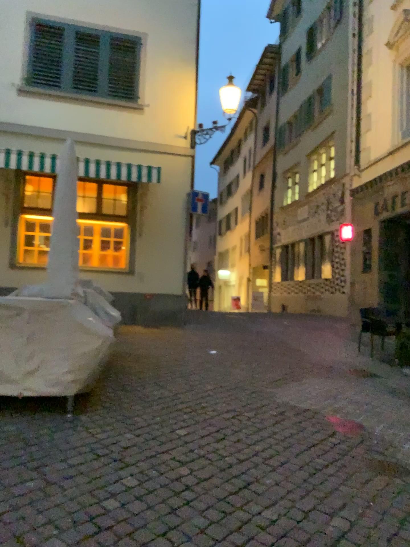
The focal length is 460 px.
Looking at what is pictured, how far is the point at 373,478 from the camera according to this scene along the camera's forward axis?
3.10 m

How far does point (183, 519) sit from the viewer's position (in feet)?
7.94

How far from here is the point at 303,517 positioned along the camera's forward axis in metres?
2.55

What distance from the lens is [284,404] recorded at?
15.1 feet

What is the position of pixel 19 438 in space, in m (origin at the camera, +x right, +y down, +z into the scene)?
(-1.31, 1.21, 3.24)

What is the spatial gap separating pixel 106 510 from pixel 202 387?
259 centimetres

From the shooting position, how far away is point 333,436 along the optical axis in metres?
3.84

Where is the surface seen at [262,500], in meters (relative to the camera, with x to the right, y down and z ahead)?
(0.34, 1.36, 2.69)

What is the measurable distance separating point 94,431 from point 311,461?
1.63 m

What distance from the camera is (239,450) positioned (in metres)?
3.34

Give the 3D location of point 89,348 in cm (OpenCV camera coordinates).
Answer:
(-96, 68, 386)

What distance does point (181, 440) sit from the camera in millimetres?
3455

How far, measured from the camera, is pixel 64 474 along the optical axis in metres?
2.78

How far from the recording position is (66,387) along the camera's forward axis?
3795 mm
